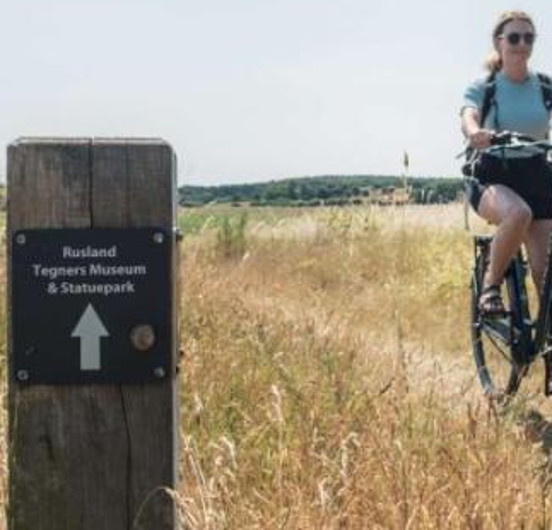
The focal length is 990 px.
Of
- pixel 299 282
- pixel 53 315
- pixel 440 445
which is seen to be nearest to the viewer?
pixel 53 315

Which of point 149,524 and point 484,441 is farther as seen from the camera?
point 484,441

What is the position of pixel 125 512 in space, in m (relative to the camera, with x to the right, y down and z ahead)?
(-0.31, 0.51, 2.09)

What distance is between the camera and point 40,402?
2.03 meters

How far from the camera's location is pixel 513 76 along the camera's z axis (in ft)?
20.4

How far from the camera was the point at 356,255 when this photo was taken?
14.4 m

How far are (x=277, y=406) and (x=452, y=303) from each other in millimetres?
8439

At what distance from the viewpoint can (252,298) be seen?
10.4m

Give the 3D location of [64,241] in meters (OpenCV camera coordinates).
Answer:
(-0.42, -0.05, 1.99)

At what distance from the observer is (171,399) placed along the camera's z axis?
6.75ft

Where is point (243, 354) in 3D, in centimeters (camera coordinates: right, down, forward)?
(-19, 52, 589)

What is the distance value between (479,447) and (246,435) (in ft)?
4.03

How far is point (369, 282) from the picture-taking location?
524 inches

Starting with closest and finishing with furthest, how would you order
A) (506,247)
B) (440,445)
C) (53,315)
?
(53,315) < (440,445) < (506,247)

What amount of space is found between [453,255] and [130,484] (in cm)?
1084

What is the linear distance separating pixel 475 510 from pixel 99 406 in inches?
43.8

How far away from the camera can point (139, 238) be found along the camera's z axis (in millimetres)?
1996

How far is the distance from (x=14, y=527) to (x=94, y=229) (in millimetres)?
629

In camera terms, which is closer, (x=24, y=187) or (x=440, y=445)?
(x=24, y=187)

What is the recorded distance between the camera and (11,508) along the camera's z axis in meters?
2.07

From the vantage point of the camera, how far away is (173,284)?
2012mm

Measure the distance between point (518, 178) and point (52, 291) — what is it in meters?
4.62

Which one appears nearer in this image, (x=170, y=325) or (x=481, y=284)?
(x=170, y=325)
